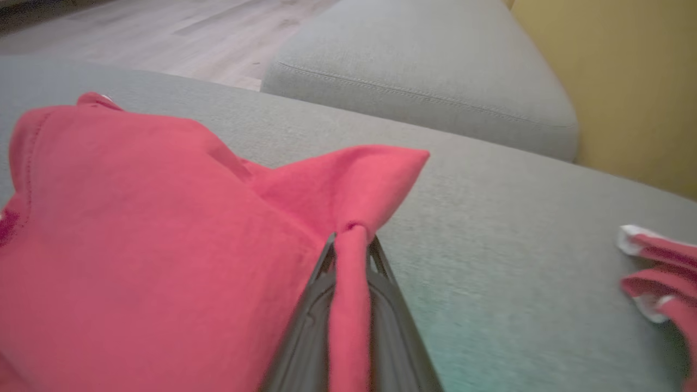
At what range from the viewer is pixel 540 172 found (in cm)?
24.1

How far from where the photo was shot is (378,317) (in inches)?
2.70

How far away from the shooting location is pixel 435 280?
0.475 ft

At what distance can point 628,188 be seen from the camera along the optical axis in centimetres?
25.0

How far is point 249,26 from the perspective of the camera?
1.520 meters

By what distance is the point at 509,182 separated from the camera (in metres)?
0.221

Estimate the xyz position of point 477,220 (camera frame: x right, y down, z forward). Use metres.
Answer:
(0.087, 0.002, 0.180)

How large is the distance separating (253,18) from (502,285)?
2.051 m

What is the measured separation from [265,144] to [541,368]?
0.223 m

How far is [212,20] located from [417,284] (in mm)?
2008

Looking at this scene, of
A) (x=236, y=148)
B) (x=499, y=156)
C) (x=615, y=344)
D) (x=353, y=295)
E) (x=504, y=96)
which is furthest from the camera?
(x=504, y=96)

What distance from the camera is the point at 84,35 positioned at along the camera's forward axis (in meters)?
1.269

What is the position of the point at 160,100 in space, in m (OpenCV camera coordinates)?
(-0.181, -0.112, 0.251)

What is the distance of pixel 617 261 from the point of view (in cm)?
17.2

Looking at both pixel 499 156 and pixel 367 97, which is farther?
pixel 367 97

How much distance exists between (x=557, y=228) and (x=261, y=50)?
4.925 ft

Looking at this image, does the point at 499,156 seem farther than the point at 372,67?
No

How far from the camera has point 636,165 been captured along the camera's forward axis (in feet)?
1.214

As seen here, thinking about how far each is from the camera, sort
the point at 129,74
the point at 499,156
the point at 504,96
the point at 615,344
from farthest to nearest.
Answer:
the point at 504,96, the point at 129,74, the point at 499,156, the point at 615,344

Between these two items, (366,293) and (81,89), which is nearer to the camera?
(366,293)

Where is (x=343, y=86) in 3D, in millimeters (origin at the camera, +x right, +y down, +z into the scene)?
(-8, -209, 426)

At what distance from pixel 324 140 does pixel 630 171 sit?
46.4 centimetres

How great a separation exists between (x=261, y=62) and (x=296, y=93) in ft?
3.153
